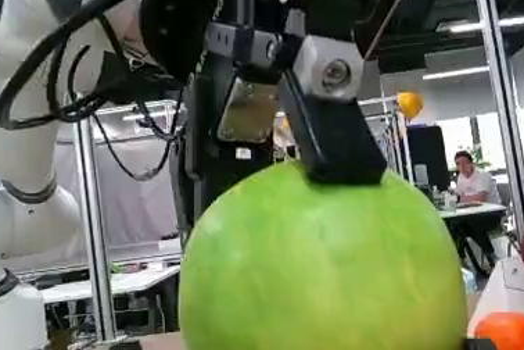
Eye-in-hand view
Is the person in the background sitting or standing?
Sitting

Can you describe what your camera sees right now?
A large, round green object fills the lower middle of the view, with black gripper parts just above it and an orange object at the lower right. Behind it is an office or lab space with white tables, metal posts, and a white robot arm with black cables on the left. A person in a white top is at a desk on the right.

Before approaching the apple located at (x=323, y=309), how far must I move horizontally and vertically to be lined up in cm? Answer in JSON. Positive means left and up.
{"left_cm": -0.6, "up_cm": 2.4}

